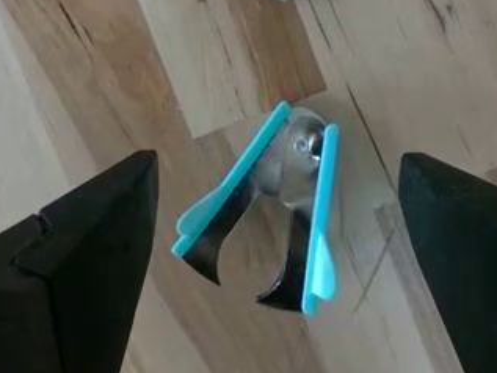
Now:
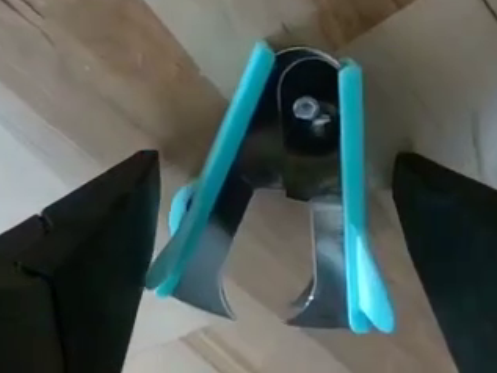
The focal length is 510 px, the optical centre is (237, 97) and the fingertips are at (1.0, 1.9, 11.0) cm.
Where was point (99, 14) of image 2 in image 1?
[128, 52]
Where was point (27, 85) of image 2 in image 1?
[65, 86]
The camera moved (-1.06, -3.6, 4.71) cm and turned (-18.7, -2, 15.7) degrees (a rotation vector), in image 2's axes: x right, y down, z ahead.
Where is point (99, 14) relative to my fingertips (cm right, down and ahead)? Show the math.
Match in image 1: (128, 52)
Lens distortion: small
Corrected for the turn = (128, 52) rotated by (18.7, 2, -15.7) degrees = (106, -91)
Parallax in y = -91 − 14 = -105 px
Pixels from centre = -91 − 97 = -188 px
Depth = (focal length × move down − pixels from centre × move ahead) / parallax = (510 × (-3.6) − (-188) × 4.71) / (-105) = (-1836 − (-885.48)) / (-105) = -950.52 / (-105) = 9.1 cm
Right of the camera = (x − centre x) × depth / focal length = (99 − 237) × 9.1 / 510 = -2.5 cm
Down from the camera = (y − centre y) × depth / focal length = (14 − 97) × 9.1 / 510 = -1.5 cm
Offset = (right, down, depth) − fingertips = (-2.5, -1.5, 9.1) − (1.0, 1.9, 11.0) = (-3.5, -3.4, -1.9) cm
Between the fingers? no
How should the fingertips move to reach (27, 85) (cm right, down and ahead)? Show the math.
Match in image 1: (65, 86)
Lens distortion: small
Corrected for the turn = (65, 86) rotated by (18.7, 2, -15.7) degrees = (57, -37)
Parallax in y = -37 − 85 = -122 px
Pixels from centre = -37 − 97 = -134 px
Depth = (focal length × move down − pixels from centre × move ahead) / parallax = (510 × (-3.6) − (-134) × 4.71) / (-122) = (-1836 − (-631.14)) / (-122) = -1204.86 / (-122) = 9.9 cm
Right of the camera = (x − centre x) × depth / focal length = (27 − 237) × 9.9 / 510 = -4.1 cm
Down from the camera = (y − centre y) × depth / focal length = (85 − 97) × 9.9 / 510 = -0.2 cm
Offset = (right, down, depth) − fingertips = (-4.1, -0.2, 9.9) − (1.0, 1.9, 11.0) = (-5.1, -2.1, -1.1) cm
Between the fingers? no
